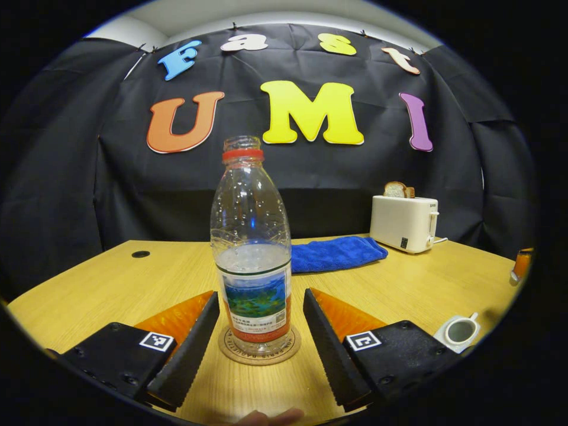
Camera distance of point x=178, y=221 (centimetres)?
52.1 cm
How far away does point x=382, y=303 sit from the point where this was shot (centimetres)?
21.7 cm
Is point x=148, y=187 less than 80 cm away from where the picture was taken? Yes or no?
yes
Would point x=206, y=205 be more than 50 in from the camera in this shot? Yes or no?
no
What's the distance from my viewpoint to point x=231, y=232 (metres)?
0.114 m
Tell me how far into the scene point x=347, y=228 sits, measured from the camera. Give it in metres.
0.593 m
